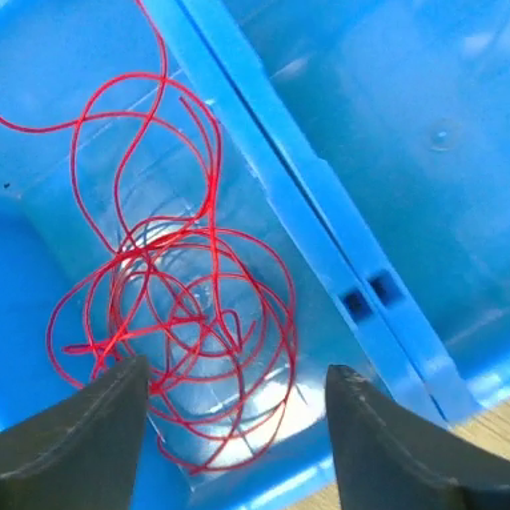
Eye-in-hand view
jaw tips to the blue plastic bin at x=474, y=140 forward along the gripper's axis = 15.0 cm
the blue plastic bin at x=474, y=140 left/right of gripper = right
